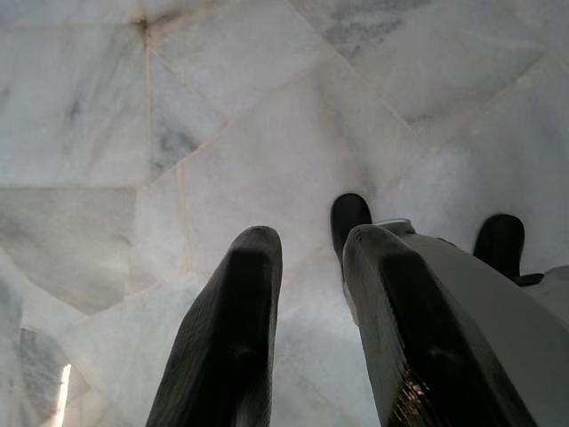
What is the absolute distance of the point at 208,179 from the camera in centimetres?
68.1

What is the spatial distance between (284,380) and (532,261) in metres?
0.486

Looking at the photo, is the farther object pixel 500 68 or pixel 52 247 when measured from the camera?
pixel 52 247

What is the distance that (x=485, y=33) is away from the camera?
614 millimetres

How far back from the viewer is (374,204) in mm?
641

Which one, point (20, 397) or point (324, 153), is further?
point (20, 397)

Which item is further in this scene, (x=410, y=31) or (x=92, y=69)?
(x=92, y=69)

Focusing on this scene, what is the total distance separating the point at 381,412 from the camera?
0.234 feet

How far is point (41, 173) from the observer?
730 mm

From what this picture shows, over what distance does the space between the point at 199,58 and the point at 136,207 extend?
0.310 m

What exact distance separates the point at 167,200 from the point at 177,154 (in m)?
0.090

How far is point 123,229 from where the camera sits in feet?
2.320

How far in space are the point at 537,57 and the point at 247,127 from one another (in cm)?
51.0

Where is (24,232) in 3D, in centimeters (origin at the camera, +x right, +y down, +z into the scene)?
(-54.2, 4.2, 73.9)

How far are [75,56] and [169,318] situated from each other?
1.813 feet

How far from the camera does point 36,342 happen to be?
0.745 m

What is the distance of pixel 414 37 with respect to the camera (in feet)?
2.060

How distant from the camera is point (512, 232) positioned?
0.595 metres

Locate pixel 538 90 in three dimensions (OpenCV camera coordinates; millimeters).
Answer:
(423, -206, 605)

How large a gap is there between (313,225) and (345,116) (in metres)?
0.204

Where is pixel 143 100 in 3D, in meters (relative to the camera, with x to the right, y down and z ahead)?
(-0.279, -0.217, 0.696)
